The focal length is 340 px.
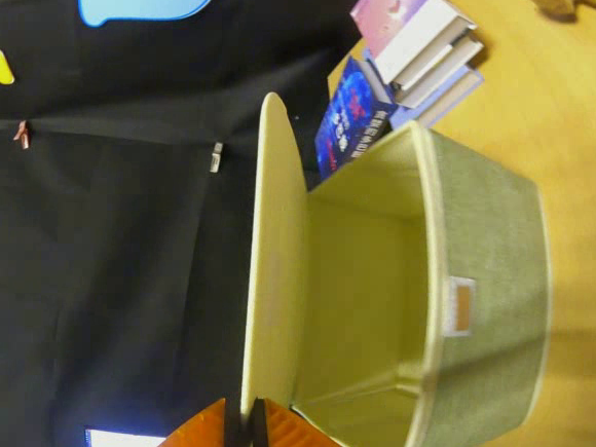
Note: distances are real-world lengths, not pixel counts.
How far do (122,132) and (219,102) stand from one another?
344mm

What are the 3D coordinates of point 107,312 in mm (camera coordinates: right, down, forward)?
(-556, 292, 842)

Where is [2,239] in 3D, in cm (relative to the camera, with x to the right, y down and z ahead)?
(-93.0, 2.3, 77.2)

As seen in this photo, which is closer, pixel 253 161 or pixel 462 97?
pixel 462 97

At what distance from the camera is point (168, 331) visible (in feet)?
2.913

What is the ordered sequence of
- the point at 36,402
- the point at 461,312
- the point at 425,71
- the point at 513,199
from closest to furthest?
the point at 461,312 → the point at 513,199 → the point at 425,71 → the point at 36,402

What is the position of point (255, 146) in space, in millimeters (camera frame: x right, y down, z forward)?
(-133, -295, 1085)

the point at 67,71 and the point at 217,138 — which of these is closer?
the point at 67,71

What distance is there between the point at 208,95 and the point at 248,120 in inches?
6.33

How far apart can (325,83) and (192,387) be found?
1.100 m

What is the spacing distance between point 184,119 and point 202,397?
99.4 centimetres

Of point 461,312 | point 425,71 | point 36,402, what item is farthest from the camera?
point 36,402

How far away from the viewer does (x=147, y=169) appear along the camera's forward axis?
99.3 centimetres

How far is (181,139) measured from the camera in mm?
1035

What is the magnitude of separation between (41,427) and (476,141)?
1346 millimetres

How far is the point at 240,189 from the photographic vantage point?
106.9 centimetres

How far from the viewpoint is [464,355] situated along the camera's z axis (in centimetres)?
18.7

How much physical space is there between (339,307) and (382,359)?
0.351ft

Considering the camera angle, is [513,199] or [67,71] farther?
[67,71]

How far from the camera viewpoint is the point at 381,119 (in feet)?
1.589

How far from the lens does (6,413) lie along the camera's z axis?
0.594 m

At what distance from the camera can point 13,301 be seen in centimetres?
73.8

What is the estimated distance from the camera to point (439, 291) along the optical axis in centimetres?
18.9
